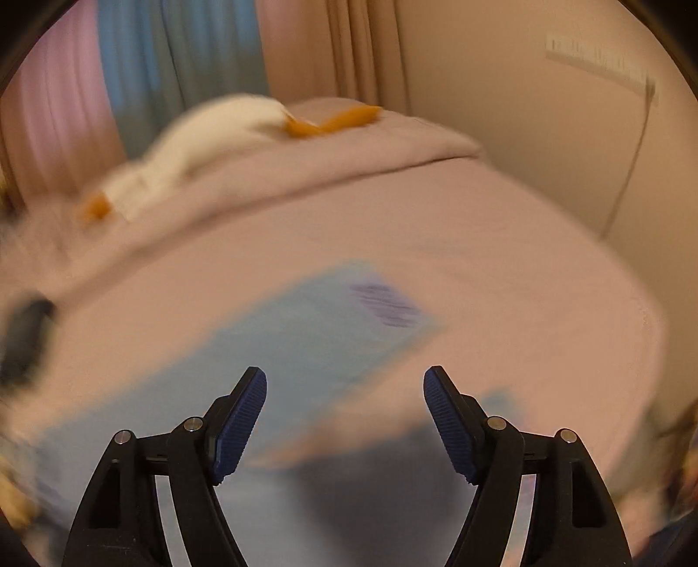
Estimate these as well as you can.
Which has the larger depth value, the spot at pixel (345, 303) or the wall seen at (545, 152)? Tell me briefly. Answer: I think the wall seen at (545, 152).
How far into the scene is the spot at pixel (147, 188), counting from the camera? No need to be exact. Tell me briefly. Answer: It's about 49 centimetres away.
Next: depth of the printed hem label seen at (385, 305) minus depth of the spot at pixel (491, 374). No need to be exact. Tell me briefly. Answer: Looks like 7 centimetres.
Depth reading at the spot at pixel (347, 218)? No need to be exact. Tell me briefly. Answer: Maybe 42 centimetres.
How far does the camera sit from the spot at pixel (237, 210)? No need to be exact. Tell me briefly. Answer: It's 47 centimetres away.
What's the z-distance of the spot at pixel (243, 322) from the camera? No need to be exact. Tell me briefly. Answer: Estimated at 30 centimetres.
At what distance from the camera does the spot at pixel (168, 203) appear? No need to be exact. Tell me briefly. Answer: It's about 45 centimetres away.
